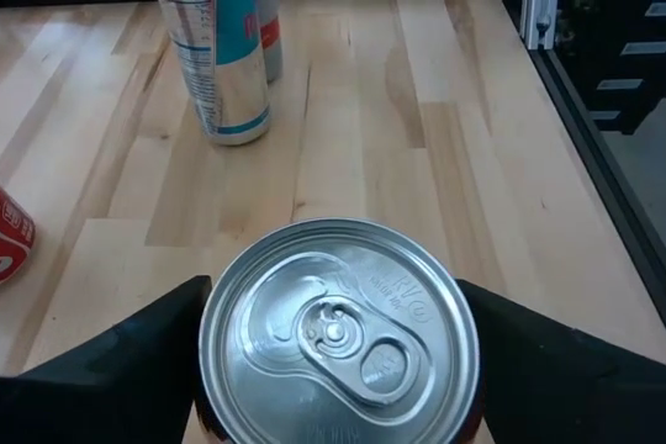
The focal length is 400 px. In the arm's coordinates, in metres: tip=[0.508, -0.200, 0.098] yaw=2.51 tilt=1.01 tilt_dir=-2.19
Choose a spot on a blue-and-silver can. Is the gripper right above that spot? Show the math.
Blue-and-silver can: pixel (213, 32)
Going straight down, the gripper lands at: (330, 295)
Error right in the picture: about -0.053 m
Error up in the picture: about 0.160 m
Picture right, in the arm's axes = (cos(yaw), sin(yaw)) = (cos(2.51), sin(2.51)) = (-0.807, 0.590)
Picture up, in the arm's axes = (-sin(yaw), cos(yaw)) = (-0.590, -0.807)
Move = error right * picture right + error up * picture up = -0.053 * (-0.807, 0.590) + 0.160 * (-0.590, -0.807) = (-0.052, -0.160) m
Goal = tip + move = (0.508, -0.200) + (-0.052, -0.160) = (0.456, -0.360) m
Length of the move = sqrt((-0.052)^2 + (-0.160)^2) = 0.168 m
Lined up (within 0.02 m)? 0.168 >= 0.02, so no
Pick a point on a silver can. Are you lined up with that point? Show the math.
Silver can: pixel (341, 343)
Going straight down, the gripper lands at: (330, 295)
Error right in the picture: about 0.000 m
Error up in the picture: about -0.024 m
Picture right, in the arm's axes = (cos(yaw), sin(yaw)) = (cos(2.51), sin(2.51)) = (-0.807, 0.590)
Picture up, in the arm's axes = (-sin(yaw), cos(yaw)) = (-0.590, -0.807)
Move = error right * picture right + error up * picture up = 0.000 * (-0.807, 0.590) + (-0.024) * (-0.590, -0.807) = (0.014, 0.019) m
Goal = tip + move = (0.508, -0.200) + (0.014, 0.019) = (0.522, -0.181) m
Length of the move = sqrt(0.014^2 + 0.019^2) = 0.024 m
Lined up (within 0.02 m)? 0.024 >= 0.02, so no
